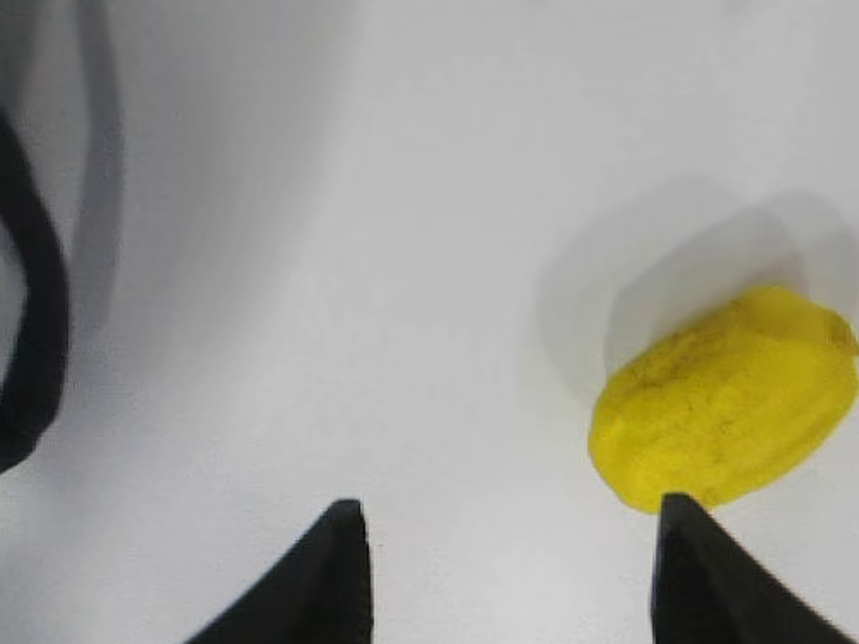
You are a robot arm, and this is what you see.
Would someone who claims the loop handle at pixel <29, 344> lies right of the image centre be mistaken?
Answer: yes
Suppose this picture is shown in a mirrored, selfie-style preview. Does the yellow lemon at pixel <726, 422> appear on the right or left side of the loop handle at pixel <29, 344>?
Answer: left
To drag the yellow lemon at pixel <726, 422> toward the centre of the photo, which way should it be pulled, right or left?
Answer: left
